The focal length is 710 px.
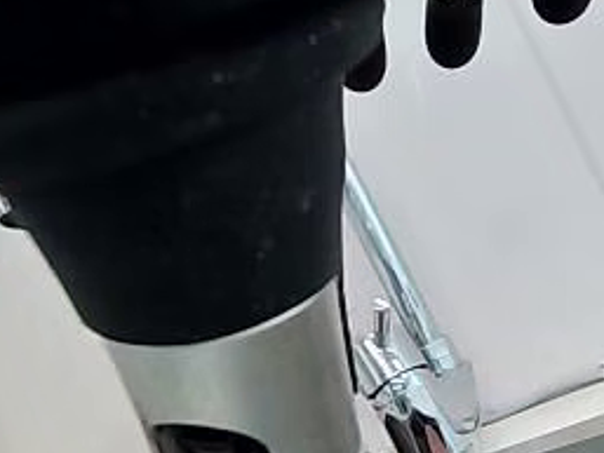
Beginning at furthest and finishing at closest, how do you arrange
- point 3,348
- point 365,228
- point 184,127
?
point 3,348
point 365,228
point 184,127

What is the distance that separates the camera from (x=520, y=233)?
507 mm

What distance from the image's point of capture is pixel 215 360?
70 millimetres

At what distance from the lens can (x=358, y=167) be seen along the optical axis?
58.3 centimetres

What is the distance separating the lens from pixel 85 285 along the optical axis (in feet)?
0.21

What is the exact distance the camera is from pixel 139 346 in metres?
0.07

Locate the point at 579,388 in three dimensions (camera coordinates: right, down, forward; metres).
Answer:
(0.196, 0.114, 0.477)

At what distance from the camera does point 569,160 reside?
1.599ft

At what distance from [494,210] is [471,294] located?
0.214 ft

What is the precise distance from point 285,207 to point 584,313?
1.507 feet

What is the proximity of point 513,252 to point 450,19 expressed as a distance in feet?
1.08

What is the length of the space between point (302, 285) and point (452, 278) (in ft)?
1.57

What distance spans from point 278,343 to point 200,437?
0.042 feet

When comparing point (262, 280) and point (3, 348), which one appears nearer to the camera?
point (262, 280)

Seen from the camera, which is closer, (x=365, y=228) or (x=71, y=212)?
(x=71, y=212)

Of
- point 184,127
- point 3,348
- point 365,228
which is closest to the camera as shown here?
point 184,127

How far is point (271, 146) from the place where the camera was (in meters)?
0.06

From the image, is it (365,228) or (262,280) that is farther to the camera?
(365,228)

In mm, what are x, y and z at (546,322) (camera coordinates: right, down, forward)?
(175, 69, 492)

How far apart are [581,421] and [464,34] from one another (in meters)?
0.29

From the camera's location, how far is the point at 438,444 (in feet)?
1.28

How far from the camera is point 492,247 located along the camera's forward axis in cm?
51.9

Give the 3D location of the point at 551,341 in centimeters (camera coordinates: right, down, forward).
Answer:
(17.8, 8.2, 49.0)
